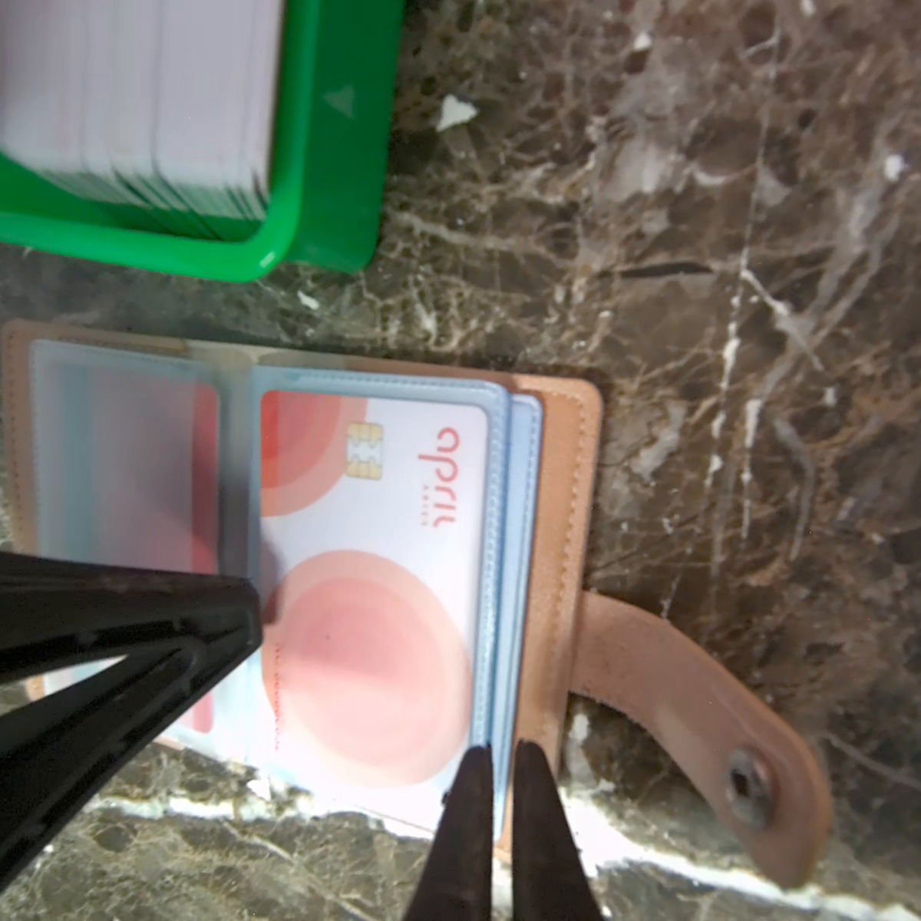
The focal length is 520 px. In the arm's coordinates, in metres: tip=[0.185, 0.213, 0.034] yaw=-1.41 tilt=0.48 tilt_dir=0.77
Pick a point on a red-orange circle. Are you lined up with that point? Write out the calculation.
Red-orange circle: at (368, 669)
Where the gripper would land: (522, 719)
Gap right in the image ≈ -0.035 m
Gap up in the image ≈ 0.008 m
Image right, in the arm's axes = (cos(yaw), sin(yaw)) = (cos(-1.41), sin(-1.41)) = (0.160, -0.987)
Image up, in the arm's axes = (-sin(yaw), cos(yaw)) = (0.987, 0.160)
Move = gap right * image right + gap up * image up = -0.035 * (0.160, -0.987) + 0.008 * (0.987, 0.160) = (0.002, 0.036) m
Goal = tip + move = (0.185, 0.213) + (0.002, 0.036) = (0.187, 0.249) m
Length of the move = sqrt(0.002^2 + 0.036^2) = 0.036 m
Lined up (within 0.02 m)? 0.036 >= 0.02, so no
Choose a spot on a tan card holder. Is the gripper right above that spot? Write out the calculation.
Tan card holder: at (603, 650)
Where the gripper would land: (522, 719)
Gap right in the image ≈ 0.017 m
Gap up in the image ≈ 0.016 m
Image right, in the arm's axes = (cos(yaw), sin(yaw)) = (cos(-1.41), sin(-1.41)) = (0.160, -0.987)
Image up, in the arm's axes = (-sin(yaw), cos(yaw)) = (0.987, 0.160)
Move = gap right * image right + gap up * image up = 0.017 * (0.160, -0.987) + 0.016 * (0.987, 0.160) = (0.019, -0.014) m
Goal = tip + move = (0.185, 0.213) + (0.019, -0.014) = (0.204, 0.199) m
Length of the move = sqrt(0.019^2 + (-0.014)^2) = 0.024 m
Lined up (within 0.02 m)? 0.024 >= 0.02, so no
